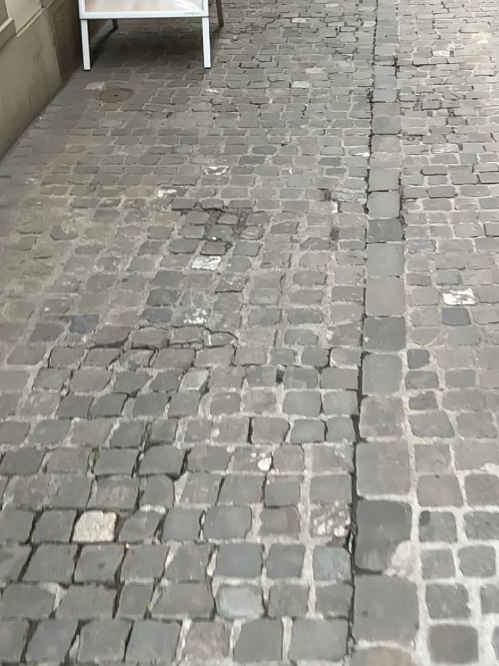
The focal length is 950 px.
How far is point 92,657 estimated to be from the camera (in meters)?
1.86

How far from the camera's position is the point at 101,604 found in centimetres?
197

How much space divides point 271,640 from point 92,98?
3140 mm

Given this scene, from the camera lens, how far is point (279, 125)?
13.0ft

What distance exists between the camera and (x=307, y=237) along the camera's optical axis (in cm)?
318

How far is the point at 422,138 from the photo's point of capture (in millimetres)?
3792

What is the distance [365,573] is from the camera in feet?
6.47

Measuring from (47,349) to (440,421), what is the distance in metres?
1.11

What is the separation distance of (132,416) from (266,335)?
47 centimetres

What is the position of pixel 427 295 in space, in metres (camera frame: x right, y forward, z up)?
(0.53, 2.82, 0.11)

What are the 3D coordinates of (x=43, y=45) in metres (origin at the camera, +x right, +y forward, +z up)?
(-0.98, 4.50, 1.37)

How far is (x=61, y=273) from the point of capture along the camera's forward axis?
3065mm

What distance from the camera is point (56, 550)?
6.88 ft

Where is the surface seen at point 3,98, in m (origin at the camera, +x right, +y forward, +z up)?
(-1.00, 3.86, 0.95)

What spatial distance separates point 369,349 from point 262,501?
0.64 meters

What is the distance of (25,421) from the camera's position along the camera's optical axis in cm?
246
